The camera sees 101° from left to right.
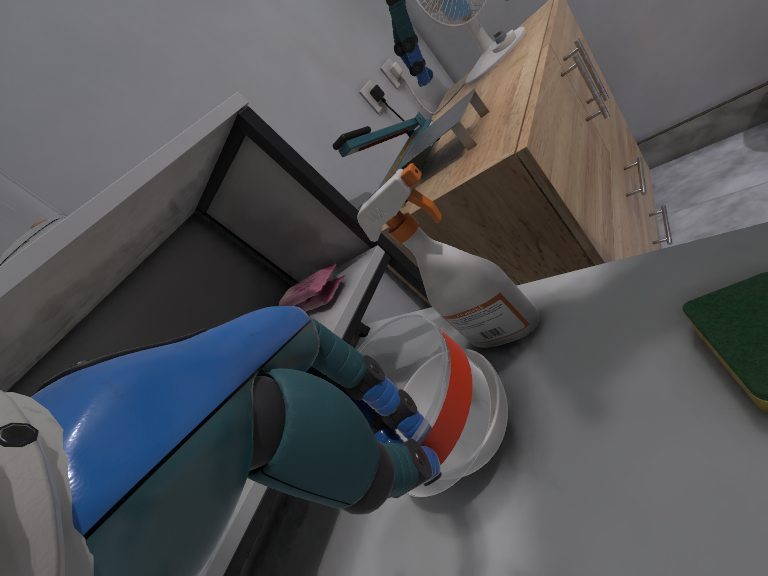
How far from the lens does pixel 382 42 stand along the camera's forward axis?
3.711 ft

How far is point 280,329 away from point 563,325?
0.388 meters

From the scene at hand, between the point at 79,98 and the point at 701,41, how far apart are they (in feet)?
5.575

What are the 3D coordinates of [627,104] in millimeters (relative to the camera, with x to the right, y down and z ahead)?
(943, -711, 1241)

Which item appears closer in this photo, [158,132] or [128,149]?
[128,149]

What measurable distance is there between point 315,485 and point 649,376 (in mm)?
342

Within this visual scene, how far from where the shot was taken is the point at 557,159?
57.9cm

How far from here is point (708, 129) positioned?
1204 mm

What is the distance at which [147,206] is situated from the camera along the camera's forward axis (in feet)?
1.156

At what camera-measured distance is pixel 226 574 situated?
275 millimetres

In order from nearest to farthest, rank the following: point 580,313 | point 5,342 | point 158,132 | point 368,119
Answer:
point 5,342 → point 580,313 → point 158,132 → point 368,119

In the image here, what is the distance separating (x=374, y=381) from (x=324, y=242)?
40.8 cm

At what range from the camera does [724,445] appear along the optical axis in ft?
0.777

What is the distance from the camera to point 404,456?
0.121 meters

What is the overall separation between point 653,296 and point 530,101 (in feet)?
1.458

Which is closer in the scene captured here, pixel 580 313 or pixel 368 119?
pixel 580 313

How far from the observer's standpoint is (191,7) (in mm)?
705

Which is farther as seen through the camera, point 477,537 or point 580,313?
point 580,313

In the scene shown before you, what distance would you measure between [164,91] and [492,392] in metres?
0.795

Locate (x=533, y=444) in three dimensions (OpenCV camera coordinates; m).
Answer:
(0.156, 0.163, 0.334)

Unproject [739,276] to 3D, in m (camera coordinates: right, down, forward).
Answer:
(0.328, -0.011, 0.295)

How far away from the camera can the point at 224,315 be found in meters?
0.601

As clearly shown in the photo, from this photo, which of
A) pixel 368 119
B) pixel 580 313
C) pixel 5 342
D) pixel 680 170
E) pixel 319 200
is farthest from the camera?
pixel 680 170
